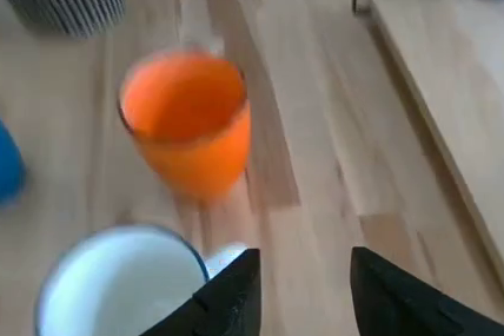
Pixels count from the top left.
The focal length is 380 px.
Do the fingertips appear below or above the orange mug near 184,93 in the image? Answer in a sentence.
In the image, the fingertips are below the orange mug near 184,93.

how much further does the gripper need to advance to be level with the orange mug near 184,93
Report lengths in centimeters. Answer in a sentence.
Projected onto the approach axis, the distance from the fingertips to the orange mug near 184,93 comes to 20.9 cm.

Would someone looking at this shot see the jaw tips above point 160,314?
Yes.

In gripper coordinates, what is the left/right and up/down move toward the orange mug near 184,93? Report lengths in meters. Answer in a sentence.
The alignment correction needed for the orange mug near 184,93 in the tool frame is 0.080 m left and 0.029 m up.

